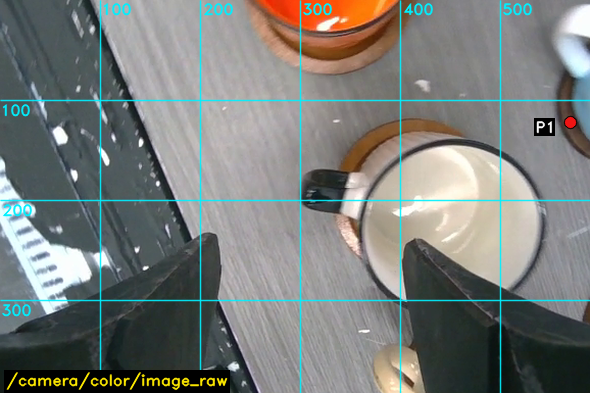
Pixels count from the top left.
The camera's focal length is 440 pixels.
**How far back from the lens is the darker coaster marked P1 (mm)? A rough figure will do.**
291 mm

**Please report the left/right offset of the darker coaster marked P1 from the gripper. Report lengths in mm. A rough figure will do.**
170 mm to the right

